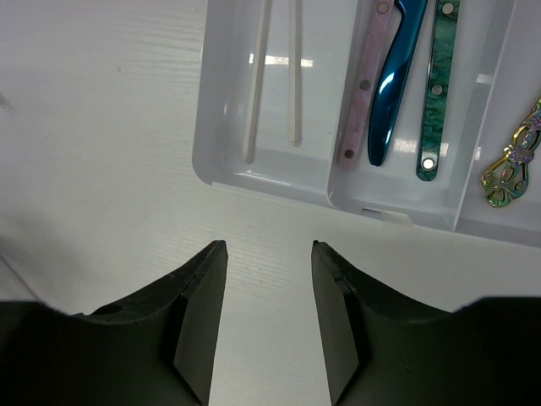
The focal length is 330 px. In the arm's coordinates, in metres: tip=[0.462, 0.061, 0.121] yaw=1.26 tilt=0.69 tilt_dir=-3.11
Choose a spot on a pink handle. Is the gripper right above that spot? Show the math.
Pink handle: pixel (378, 25)
Where the gripper would land: (308, 200)
Offset right in the image ≈ 0.044 m
Offset up in the image ≈ 0.115 m
Image right, in the arm's axes = (cos(yaw), sin(yaw)) = (cos(1.26), sin(1.26)) = (0.306, 0.952)
Image up, in the arm's axes = (-sin(yaw), cos(yaw)) = (-0.952, 0.306)
Move = offset right * image right + offset up * image up = 0.044 * (0.306, 0.952) + 0.115 * (-0.952, 0.306) = (-0.096, 0.077) m
Goal = tip + move = (0.462, 0.061) + (-0.096, 0.077) = (0.366, 0.138) m
Distance to move = sqrt((-0.096)^2 + 0.077^2) = 0.123 m
Lined up (within 0.02 m)? 0.123 >= 0.02, so no
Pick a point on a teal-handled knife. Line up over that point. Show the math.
Teal-handled knife: pixel (445, 16)
Where the gripper would land: (308, 200)
Offset right in the image ≈ 0.082 m
Offset up in the image ≈ 0.117 m
Image right, in the arm's axes = (cos(yaw), sin(yaw)) = (cos(1.26), sin(1.26)) = (0.306, 0.952)
Image up, in the arm's axes = (-sin(yaw), cos(yaw)) = (-0.952, 0.306)
Move = offset right * image right + offset up * image up = 0.082 * (0.306, 0.952) + 0.117 * (-0.952, 0.306) = (-0.086, 0.114) m
Goal = tip + move = (0.462, 0.061) + (-0.086, 0.114) = (0.376, 0.175) m
Distance to move = sqrt((-0.086)^2 + 0.114^2) = 0.143 m
Lined up before moving (within 0.02 m)? 0.143 >= 0.02, so no
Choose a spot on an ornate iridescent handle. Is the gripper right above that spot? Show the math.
Ornate iridescent handle: pixel (505, 186)
Where the gripper would land: (308, 200)
Offset right in the image ≈ 0.126 m
Offset up in the image ≈ 0.015 m
Image right, in the arm's axes = (cos(yaw), sin(yaw)) = (cos(1.26), sin(1.26)) = (0.306, 0.952)
Image up, in the arm's axes = (-sin(yaw), cos(yaw)) = (-0.952, 0.306)
Move = offset right * image right + offset up * image up = 0.126 * (0.306, 0.952) + 0.015 * (-0.952, 0.306) = (0.024, 0.125) m
Goal = tip + move = (0.462, 0.061) + (0.024, 0.125) = (0.486, 0.186) m
Distance to move = sqrt(0.024^2 + 0.125^2) = 0.127 m
Lined up (within 0.02 m)? 0.127 >= 0.02, so no
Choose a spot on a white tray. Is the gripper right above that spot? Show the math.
White tray: pixel (494, 89)
Where the gripper would land: (308, 200)
Offset right in the image ≈ 0.115 m
Offset up in the image ≈ 0.075 m
Image right, in the arm's axes = (cos(yaw), sin(yaw)) = (cos(1.26), sin(1.26)) = (0.306, 0.952)
Image up, in the arm's axes = (-sin(yaw), cos(yaw)) = (-0.952, 0.306)
Move = offset right * image right + offset up * image up = 0.115 * (0.306, 0.952) + 0.075 * (-0.952, 0.306) = (-0.036, 0.132) m
Goal = tip + move = (0.462, 0.061) + (-0.036, 0.132) = (0.426, 0.193) m
Distance to move = sqrt((-0.036)^2 + 0.132^2) = 0.137 m
Lined up (within 0.02 m)? 0.137 >= 0.02, so no
